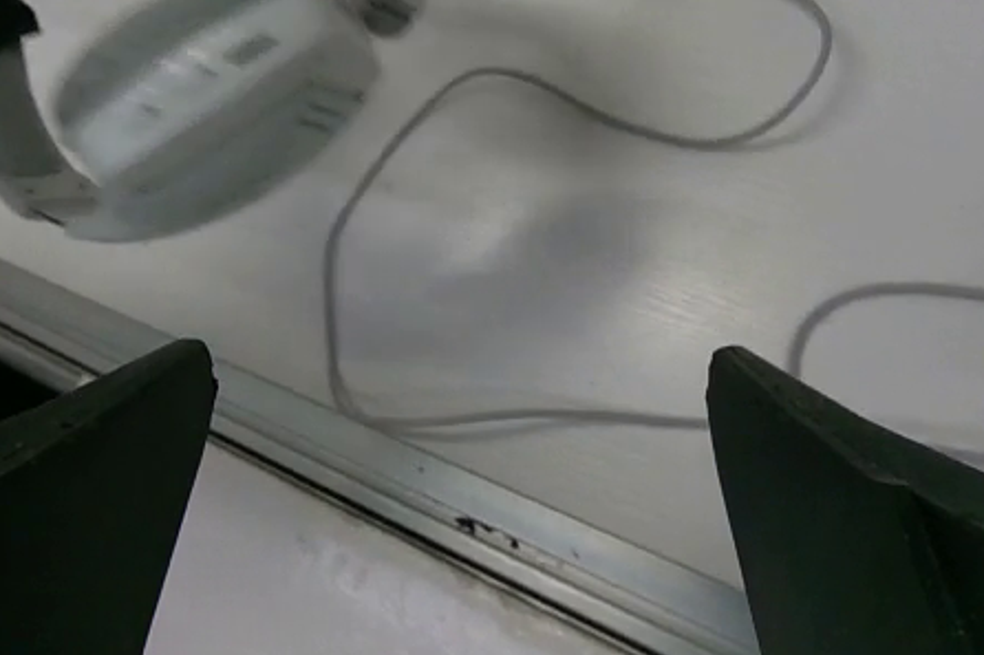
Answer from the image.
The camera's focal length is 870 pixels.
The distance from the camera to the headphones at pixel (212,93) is 25.7 cm.
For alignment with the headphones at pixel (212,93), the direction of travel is left.
